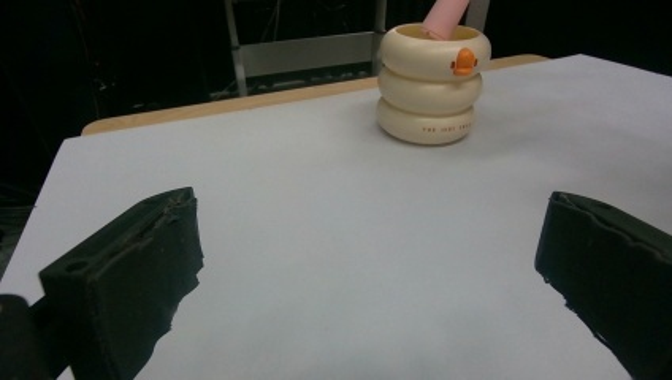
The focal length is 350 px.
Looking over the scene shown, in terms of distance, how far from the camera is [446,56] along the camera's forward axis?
292mm

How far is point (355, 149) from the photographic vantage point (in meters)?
0.341

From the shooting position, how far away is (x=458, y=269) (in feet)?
0.709

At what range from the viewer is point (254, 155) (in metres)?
0.333

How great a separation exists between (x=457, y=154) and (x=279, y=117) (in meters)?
0.204

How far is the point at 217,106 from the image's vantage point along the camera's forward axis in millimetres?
482

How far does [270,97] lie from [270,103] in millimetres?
28

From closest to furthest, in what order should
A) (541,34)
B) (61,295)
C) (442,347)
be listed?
(61,295) < (442,347) < (541,34)

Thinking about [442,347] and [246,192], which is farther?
[246,192]

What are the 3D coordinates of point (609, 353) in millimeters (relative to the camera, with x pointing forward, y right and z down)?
(172, 138, 83)

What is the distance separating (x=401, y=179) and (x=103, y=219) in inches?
9.35

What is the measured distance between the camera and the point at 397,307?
0.195 meters

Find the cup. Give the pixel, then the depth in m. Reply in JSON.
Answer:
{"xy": [433, 84], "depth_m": 0.309}

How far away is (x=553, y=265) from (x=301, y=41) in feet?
6.067

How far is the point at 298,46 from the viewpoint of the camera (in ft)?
5.756

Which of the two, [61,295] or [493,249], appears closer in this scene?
[61,295]

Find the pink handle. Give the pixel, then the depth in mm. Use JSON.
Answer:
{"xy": [444, 16], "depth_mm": 287}

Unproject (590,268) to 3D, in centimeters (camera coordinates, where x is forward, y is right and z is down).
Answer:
(7.5, 5.6, 1.7)

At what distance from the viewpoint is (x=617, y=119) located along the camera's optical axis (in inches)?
15.54
